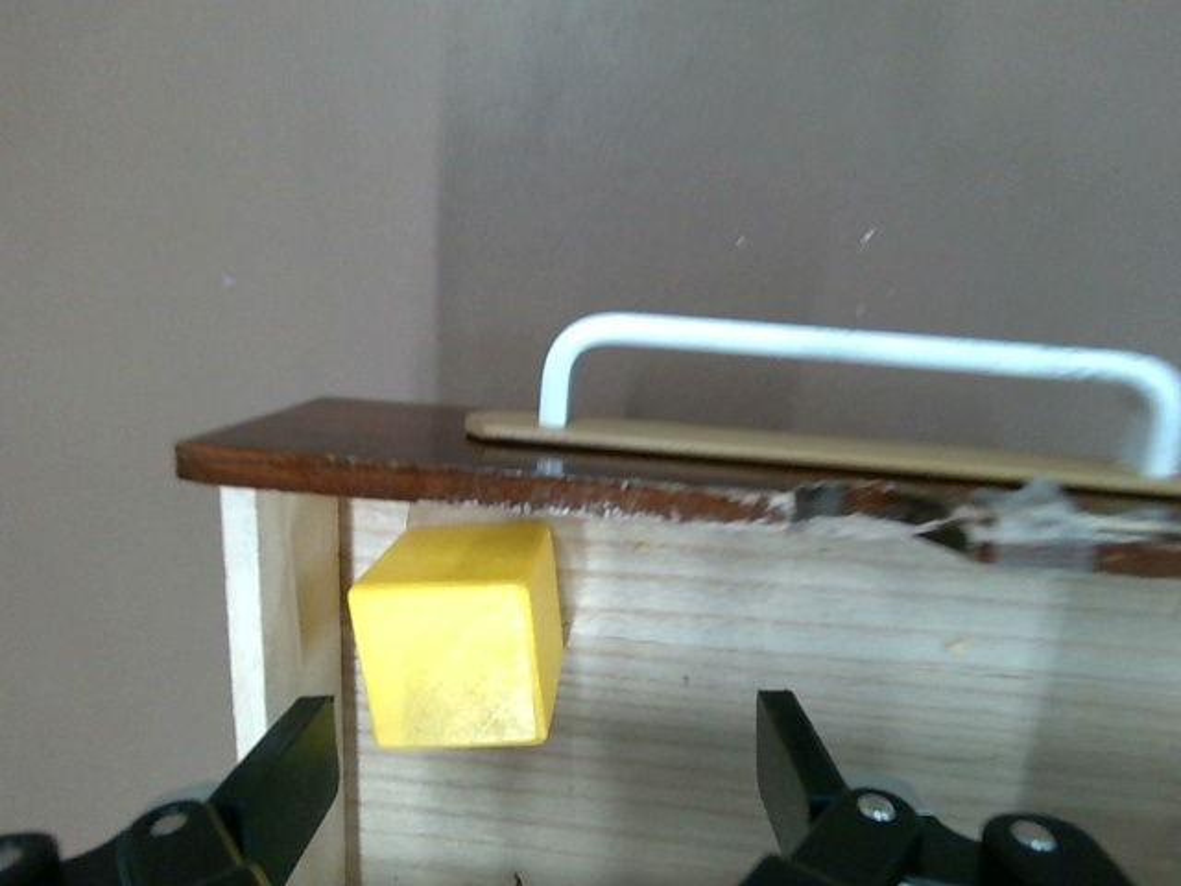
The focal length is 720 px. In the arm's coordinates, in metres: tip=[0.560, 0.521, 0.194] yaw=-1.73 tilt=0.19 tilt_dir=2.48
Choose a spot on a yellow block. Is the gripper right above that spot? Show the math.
Yellow block: pixel (456, 613)
Spot straight below the gripper: (581, 561)
Gap right in the picture ≈ -0.027 m
Gap up in the picture ≈ 0.009 m (measured parallel to the ground, though from here the point appears below the landing spot)
Picture right, in the arm's axes = (cos(yaw), sin(yaw)) = (cos(-1.73), sin(-1.73)) = (-0.159, -0.987)
Picture up, in the arm's axes = (-sin(yaw), cos(yaw)) = (0.987, -0.159)
Move = gap right × picture right + gap up × picture up = -0.027 × (-0.159, -0.987) + 0.009 × (0.987, -0.159) = (0.013, 0.025) m
New position = tip + move = (0.560, 0.521) + (0.013, 0.025) = (0.573, 0.546) m
Length of the move = √(0.013² + 0.025²) = 0.028 m
Lined up (within 0.02 m)? 0.028 ≥ 0.02, so no
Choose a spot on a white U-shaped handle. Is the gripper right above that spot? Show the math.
White U-shaped handle: pixel (1150, 453)
Spot straight below the gripper: (581, 561)
Gap right in the picture ≈ 0.156 m
Gap up in the picture ≈ 0.047 m
Picture right, in the arm's axes = (cos(yaw), sin(yaw)) = (cos(-1.73), sin(-1.73)) = (-0.159, -0.987)
Picture up, in the arm's axes = (-sin(yaw), cos(yaw)) = (0.987, -0.159)
Move = gap right × picture right + gap up × picture up = 0.156 × (-0.159, -0.987) + 0.047 × (0.987, -0.159) = (0.022, -0.161) m
New position = tip + move = (0.560, 0.521) + (0.022, -0.161) = (0.582, 0.360) m
Length of the move = √(0.022² + (-0.161)²) = 0.162 m
Lined up (within 0.02 m)? 0.162 ≥ 0.02, so no
